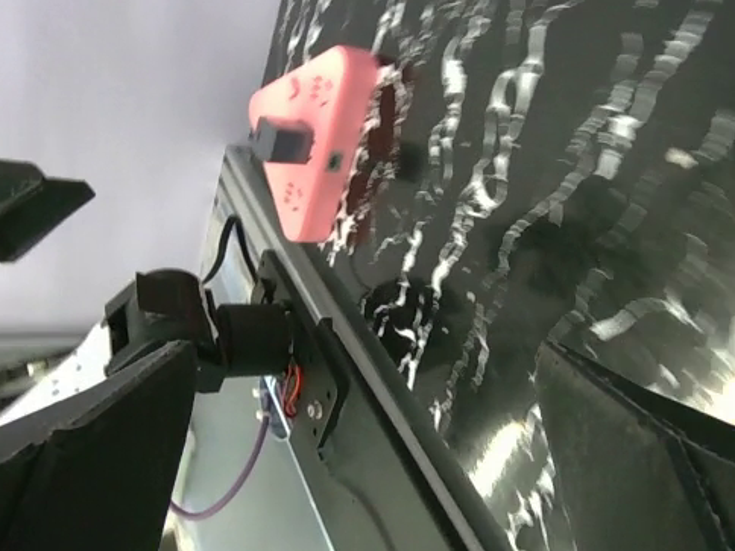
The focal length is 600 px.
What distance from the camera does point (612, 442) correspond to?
103mm

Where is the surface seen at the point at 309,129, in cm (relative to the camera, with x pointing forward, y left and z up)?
(43.5, 4.3, 10.6)

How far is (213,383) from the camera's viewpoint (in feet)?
1.540

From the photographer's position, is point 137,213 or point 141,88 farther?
point 137,213

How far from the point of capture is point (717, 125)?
21.2 cm

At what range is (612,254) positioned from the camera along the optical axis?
249 millimetres

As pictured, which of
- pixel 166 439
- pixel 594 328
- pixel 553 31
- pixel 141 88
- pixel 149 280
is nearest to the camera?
pixel 166 439

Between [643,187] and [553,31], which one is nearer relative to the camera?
[643,187]

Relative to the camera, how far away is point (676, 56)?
0.746ft

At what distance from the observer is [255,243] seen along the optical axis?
62.8 cm

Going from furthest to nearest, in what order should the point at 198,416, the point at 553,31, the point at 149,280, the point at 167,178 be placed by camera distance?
the point at 198,416
the point at 167,178
the point at 149,280
the point at 553,31

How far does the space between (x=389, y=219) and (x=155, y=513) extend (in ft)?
0.985

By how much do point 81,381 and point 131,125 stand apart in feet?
1.104

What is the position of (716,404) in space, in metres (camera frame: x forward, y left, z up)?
(0.208, -0.124, -0.046)

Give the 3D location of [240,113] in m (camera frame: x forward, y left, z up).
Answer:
(0.712, 0.152, 0.194)

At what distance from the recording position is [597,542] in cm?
11.1

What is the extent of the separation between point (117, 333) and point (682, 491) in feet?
1.421

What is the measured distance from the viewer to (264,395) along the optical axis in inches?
22.81

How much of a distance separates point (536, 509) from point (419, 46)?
28.1 centimetres

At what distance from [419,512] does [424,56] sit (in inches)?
11.10

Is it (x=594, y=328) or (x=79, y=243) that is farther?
(x=79, y=243)

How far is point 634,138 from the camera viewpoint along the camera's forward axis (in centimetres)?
24.2

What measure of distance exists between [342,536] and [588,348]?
26.5 cm
